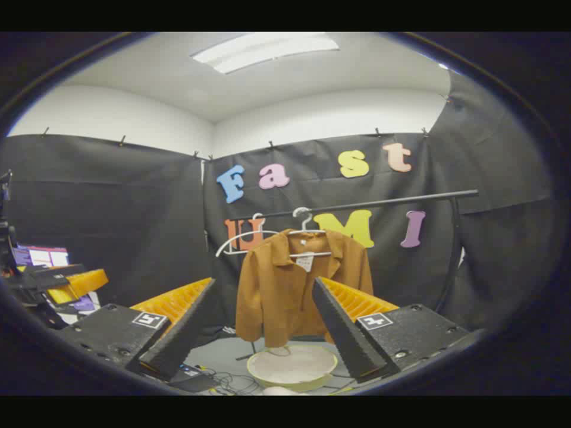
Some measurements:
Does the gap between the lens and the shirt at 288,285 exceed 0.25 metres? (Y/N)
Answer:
Y
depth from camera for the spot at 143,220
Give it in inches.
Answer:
approximately 36.3 inches
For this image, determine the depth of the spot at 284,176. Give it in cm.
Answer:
approximately 117.1 centimetres
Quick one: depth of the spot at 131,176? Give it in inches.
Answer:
approximately 33.5 inches
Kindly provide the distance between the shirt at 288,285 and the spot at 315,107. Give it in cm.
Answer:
approximately 158.4 centimetres
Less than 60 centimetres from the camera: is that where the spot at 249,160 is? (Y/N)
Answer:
N
